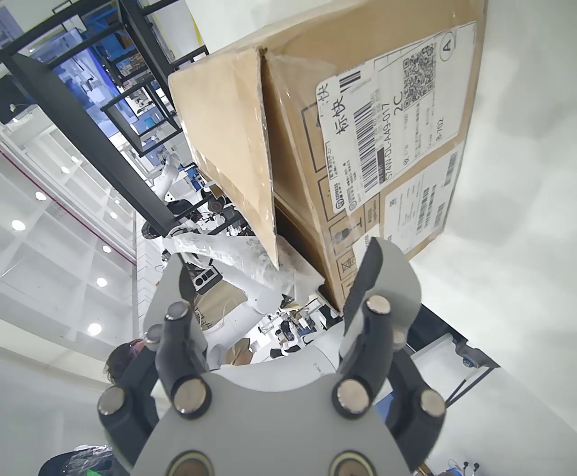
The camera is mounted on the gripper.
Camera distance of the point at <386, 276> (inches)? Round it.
3 inches.
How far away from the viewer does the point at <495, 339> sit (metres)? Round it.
0.28 metres.
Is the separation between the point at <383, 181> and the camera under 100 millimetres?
No.
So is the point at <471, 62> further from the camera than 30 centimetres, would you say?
No.
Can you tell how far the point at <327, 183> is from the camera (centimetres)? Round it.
12 centimetres.
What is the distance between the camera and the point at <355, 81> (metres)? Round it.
0.10 metres.
